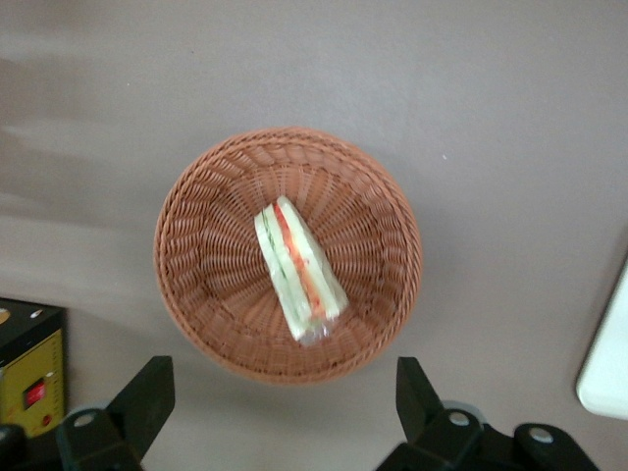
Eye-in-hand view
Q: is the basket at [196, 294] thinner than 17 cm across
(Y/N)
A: N
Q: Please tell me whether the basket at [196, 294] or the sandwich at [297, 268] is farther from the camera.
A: basket
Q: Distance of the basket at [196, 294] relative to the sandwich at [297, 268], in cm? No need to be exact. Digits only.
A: 16
